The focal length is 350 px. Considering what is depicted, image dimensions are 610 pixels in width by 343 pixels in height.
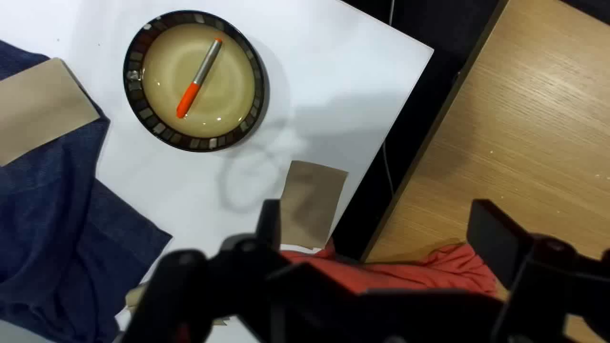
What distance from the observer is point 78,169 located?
0.584 metres

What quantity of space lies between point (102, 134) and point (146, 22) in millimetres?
195

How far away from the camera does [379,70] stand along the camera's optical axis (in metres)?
0.559

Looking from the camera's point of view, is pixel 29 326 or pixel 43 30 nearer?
pixel 43 30

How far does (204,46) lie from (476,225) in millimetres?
487

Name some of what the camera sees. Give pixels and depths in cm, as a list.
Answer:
- marker (198,78): 53.5 cm

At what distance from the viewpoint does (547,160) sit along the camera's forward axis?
0.605 metres

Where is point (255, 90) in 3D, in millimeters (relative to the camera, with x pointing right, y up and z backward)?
(-78, 123, -524)

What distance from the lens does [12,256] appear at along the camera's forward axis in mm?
573

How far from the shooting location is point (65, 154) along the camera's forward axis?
1.849 feet

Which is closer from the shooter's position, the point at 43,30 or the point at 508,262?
the point at 508,262

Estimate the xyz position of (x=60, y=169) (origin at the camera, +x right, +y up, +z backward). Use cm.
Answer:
(-39.6, 0.5, -56.1)

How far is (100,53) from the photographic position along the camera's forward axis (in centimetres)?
53.1

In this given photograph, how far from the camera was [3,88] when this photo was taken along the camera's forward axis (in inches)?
20.22

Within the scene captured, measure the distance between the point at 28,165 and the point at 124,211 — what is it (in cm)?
15.9

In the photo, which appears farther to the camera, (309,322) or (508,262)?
(508,262)

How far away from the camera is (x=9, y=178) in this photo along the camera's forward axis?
551mm

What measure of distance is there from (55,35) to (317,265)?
55.6 cm
